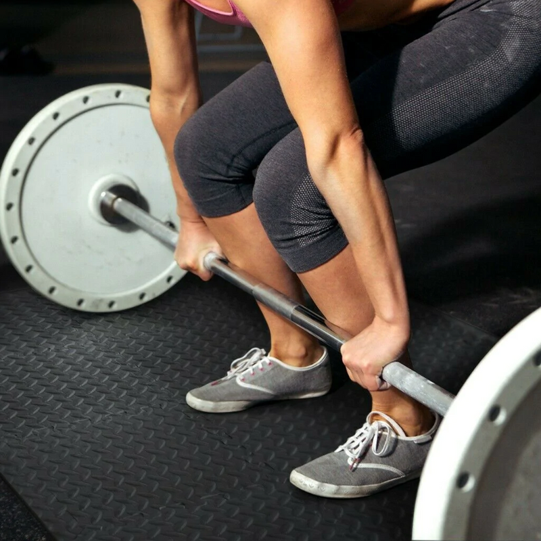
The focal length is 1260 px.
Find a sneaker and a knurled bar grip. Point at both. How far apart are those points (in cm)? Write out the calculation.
Sneaker: pixel (366, 461), depth ≈ 194.7 cm
Knurled bar grip: pixel (289, 308), depth ≈ 197.6 cm
Difference across the image ≈ 26.5 cm
Depth difference = 197.6 − 194.7 = 2.9 cm
Straight-line distance = √(difference across the image² + depth difference²) = √(26.5² + 2.9²) = 26.7 cm
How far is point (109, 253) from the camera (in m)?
2.529
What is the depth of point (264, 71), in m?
2.027
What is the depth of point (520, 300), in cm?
256.4
